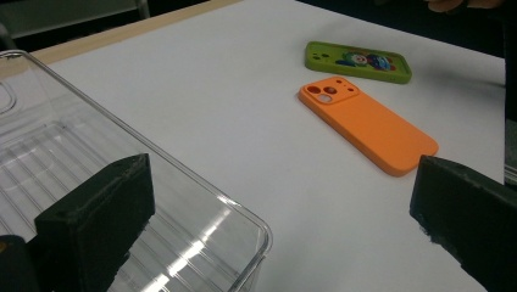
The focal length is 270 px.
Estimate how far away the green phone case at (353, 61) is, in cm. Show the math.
Physical size ≈ 15.2 cm
Opposite edges: (306, 54), (410, 70)
Apparent size = √((410 − 306)² + (70 − 54)²) = 105 px
Depth = focal length × physical size ÷ apparent size = 270 × 15.2 ÷ 105 = 39.1 cm
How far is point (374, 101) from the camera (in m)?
0.314
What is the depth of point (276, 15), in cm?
52.1
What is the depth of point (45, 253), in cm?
5.4
